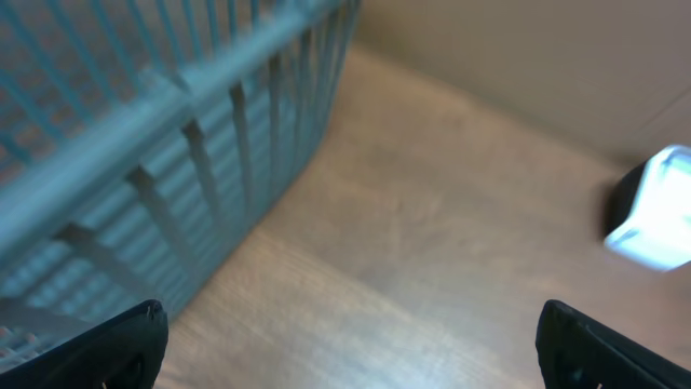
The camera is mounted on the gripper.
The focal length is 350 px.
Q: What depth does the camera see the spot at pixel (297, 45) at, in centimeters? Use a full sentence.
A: The range from the camera to the spot at pixel (297, 45) is 23.1 cm.
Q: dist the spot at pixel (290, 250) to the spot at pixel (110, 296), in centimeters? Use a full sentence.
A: The Euclidean distance from the spot at pixel (290, 250) to the spot at pixel (110, 296) measures 19.6 cm.
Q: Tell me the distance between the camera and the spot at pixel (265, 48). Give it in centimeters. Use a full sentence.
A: The camera sees the spot at pixel (265, 48) at a depth of 19.3 cm.
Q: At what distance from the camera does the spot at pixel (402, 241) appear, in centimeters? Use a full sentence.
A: The z-distance from the camera to the spot at pixel (402, 241) is 41.4 cm.
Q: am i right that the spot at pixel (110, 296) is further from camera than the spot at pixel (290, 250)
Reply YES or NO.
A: NO
